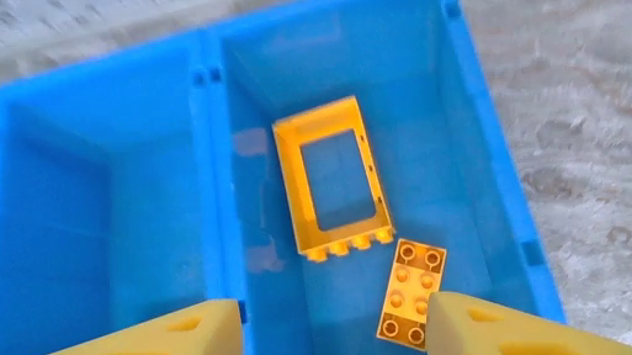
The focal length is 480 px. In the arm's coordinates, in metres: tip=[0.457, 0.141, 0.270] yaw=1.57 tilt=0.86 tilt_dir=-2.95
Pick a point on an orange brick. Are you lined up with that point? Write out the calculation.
Orange brick: at (413, 292)
Spot straight below the gripper: (413, 331)
Gap right in the image ~ 0.001 m
Gap up in the image ~ 0.023 m
Image right, in the arm's axes = (cos(yaw), sin(yaw)) = (cos(1.57), sin(1.57)) = (0.001, 1.000)
Image up, in the arm's axes = (-sin(yaw), cos(yaw)) = (-1.000, 0.001)
Move = gap right * image right + gap up * image up = 0.001 * (0.001, 1.000) + 0.023 * (-1.000, 0.001) = (-0.023, 0.001) m
New position = tip + move = (0.457, 0.141) + (-0.023, 0.001) = (0.434, 0.142) m
Distance to move = sqrt((-0.023)**2 + 0.001**2) = 0.023 m
Lined up (within 0.02 m)? 0.023 >= 0.02, so no
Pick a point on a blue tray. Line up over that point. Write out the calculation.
Blue tray: at (483, 123)
Spot straight below the gripper: (413, 331)
Gap right in the image ~ 0.049 m
Gap up in the image ~ 0.095 m
Image right, in the arm's axes = (cos(yaw), sin(yaw)) = (cos(1.57), sin(1.57)) = (0.001, 1.000)
Image up, in the arm's axes = (-sin(yaw), cos(yaw)) = (-1.000, 0.001)
Move = gap right * image right + gap up * image up = 0.049 * (0.001, 1.000) + 0.095 * (-1.000, 0.001) = (-0.095, 0.049) m
New position = tip + move = (0.457, 0.141) + (-0.095, 0.049) = (0.362, 0.190) m
Distance to move = sqrt((-0.095)**2 + 0.049**2) = 0.107 m
Lined up to begin with (within 0.02 m)? 0.107 >= 0.02, so no
